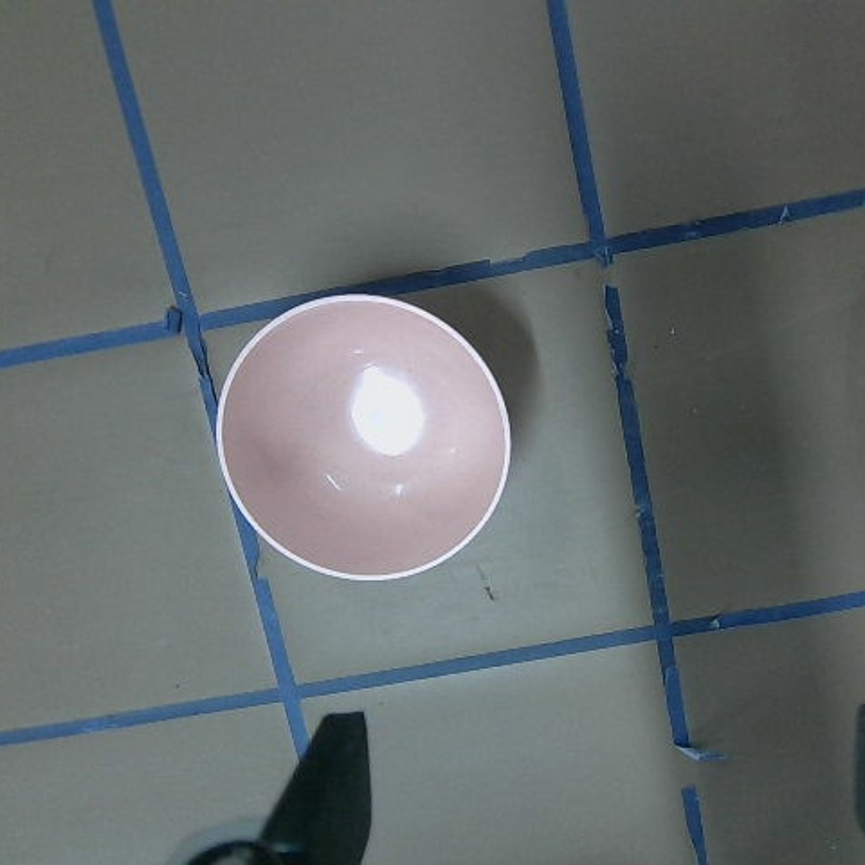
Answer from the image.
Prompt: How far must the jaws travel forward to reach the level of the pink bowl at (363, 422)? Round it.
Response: Around 33 centimeters.

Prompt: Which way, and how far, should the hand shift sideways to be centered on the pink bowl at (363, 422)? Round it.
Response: Left by 12 centimeters.

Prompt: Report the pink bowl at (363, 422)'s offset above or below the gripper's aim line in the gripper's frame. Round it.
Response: Up by 3 centimeters.

